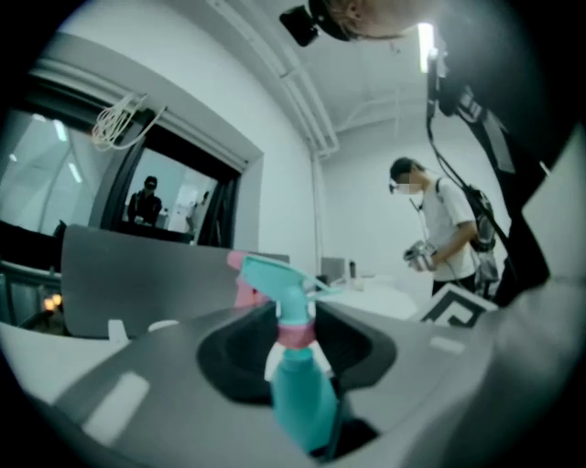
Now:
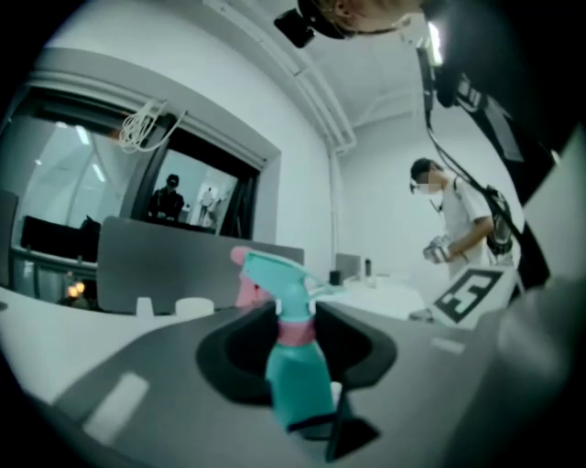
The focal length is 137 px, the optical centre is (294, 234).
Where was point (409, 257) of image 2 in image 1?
[391, 257]
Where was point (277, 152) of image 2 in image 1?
[260, 154]
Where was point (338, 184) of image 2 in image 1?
[320, 187]
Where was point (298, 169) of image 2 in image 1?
[282, 172]
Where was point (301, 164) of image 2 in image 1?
[284, 166]
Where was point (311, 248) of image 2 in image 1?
[295, 253]
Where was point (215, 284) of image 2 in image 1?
[195, 300]
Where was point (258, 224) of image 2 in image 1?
[239, 229]
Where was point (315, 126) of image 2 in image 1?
[298, 129]
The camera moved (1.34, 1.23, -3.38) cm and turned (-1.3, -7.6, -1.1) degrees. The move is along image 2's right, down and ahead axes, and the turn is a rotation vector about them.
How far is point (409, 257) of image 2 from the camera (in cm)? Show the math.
Match in image 1: (391, 257)
Lens distortion: too large to triangulate
Depth by eye ~ 141.6 cm
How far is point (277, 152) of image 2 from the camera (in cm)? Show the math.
Match in image 1: (260, 154)
Lens distortion: too large to triangulate
Depth by eye ~ 98.5 cm
